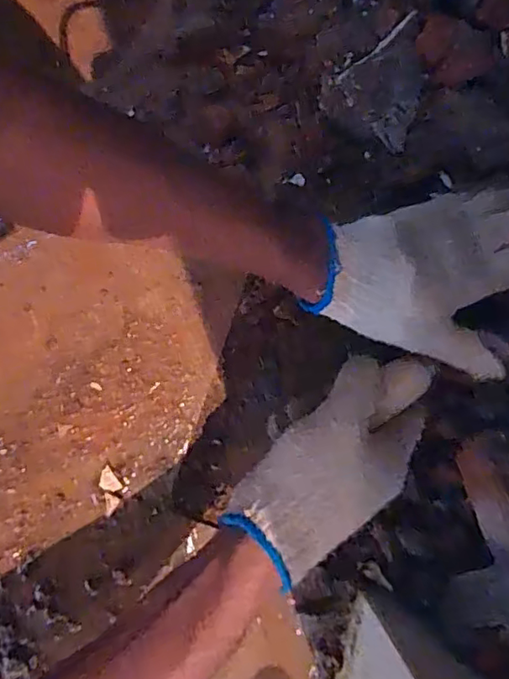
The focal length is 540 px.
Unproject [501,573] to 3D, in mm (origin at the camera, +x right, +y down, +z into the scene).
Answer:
(158, 145, 402)

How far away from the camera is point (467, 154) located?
42.4 cm

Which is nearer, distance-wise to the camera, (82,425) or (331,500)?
(331,500)

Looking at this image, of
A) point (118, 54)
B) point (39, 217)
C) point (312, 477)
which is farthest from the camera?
point (118, 54)

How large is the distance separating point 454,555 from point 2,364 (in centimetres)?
37.7

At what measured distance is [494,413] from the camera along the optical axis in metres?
0.458

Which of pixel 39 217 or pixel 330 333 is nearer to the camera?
pixel 39 217

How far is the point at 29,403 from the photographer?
0.446m

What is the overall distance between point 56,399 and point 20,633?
0.559ft

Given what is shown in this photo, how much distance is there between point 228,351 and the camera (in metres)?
0.468

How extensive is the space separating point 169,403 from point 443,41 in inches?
13.70

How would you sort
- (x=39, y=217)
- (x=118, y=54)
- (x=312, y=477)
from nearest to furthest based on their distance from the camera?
(x=39, y=217) < (x=312, y=477) < (x=118, y=54)

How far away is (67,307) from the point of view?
0.448 meters

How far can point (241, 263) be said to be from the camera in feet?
1.518

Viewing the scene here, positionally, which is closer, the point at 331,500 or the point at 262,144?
the point at 331,500

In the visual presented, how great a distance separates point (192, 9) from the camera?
440mm

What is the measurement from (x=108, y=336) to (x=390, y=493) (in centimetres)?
24.0

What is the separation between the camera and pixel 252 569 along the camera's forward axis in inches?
13.34

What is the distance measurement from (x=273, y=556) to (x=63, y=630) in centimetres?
21.4

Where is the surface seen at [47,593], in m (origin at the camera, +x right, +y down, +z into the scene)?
(-0.161, 0.189, 0.451)

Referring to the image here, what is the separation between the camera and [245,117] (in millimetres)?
444

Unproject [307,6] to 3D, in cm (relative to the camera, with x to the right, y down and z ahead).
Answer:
(4.3, -26.1, 38.3)

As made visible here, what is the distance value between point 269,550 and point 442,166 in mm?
313
